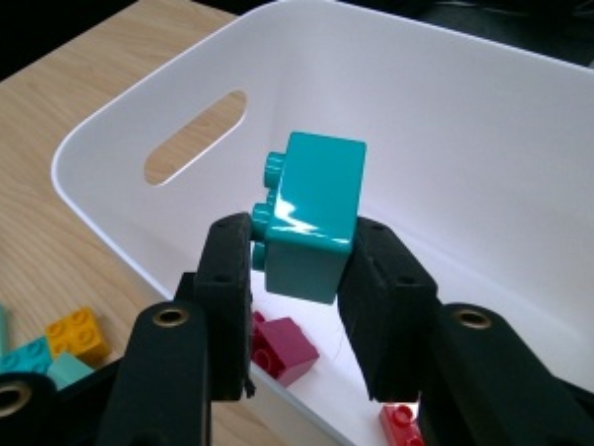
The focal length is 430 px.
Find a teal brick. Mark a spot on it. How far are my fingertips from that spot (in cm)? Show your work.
Where the fingertips would meet: pixel (295, 261), depth ≈ 11.2 cm
Teal brick: pixel (312, 214), depth ≈ 9.6 cm
Ahead = object depth - fingertip depth = 9.6 - 11.2 = -1.6 cm
Right of the fingertips ≈ 0.3 cm
Down from the fingertips ≈ -1.2 cm
Distance = sqrt(ahead^2 + right^2 + down^2) = sqrt((-1.6)^2 + 0.3^2 + (-1.2)^2) = 2.0 cm
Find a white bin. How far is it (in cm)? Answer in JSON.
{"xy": [454, 119], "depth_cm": 23.2}
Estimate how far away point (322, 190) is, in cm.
9.8
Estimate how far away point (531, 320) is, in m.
0.259
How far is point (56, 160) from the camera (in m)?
0.179
